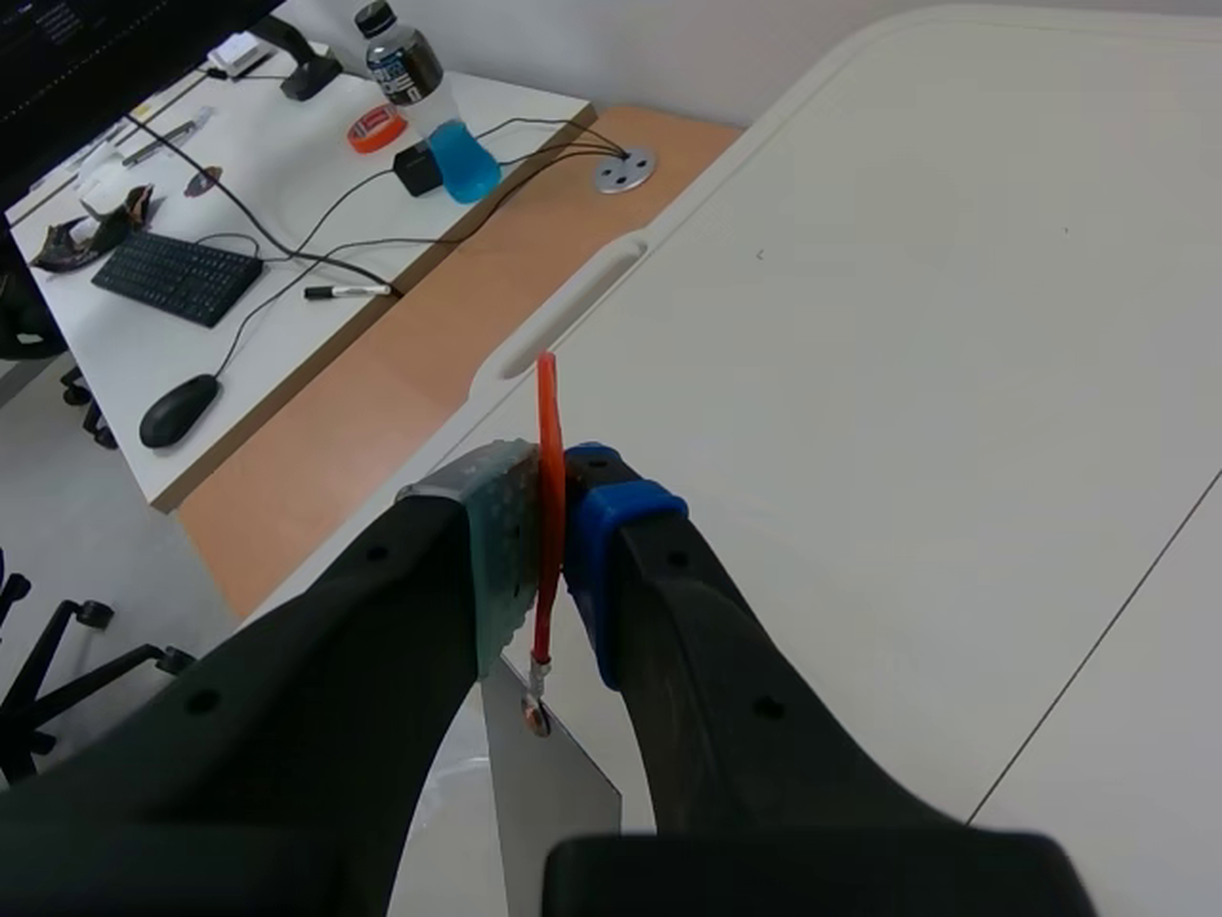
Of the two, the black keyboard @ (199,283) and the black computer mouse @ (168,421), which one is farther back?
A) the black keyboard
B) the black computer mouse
A) the black keyboard
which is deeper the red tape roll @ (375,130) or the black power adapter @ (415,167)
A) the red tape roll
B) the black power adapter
A) the red tape roll
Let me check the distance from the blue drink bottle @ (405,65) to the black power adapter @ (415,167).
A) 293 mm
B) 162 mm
B) 162 mm
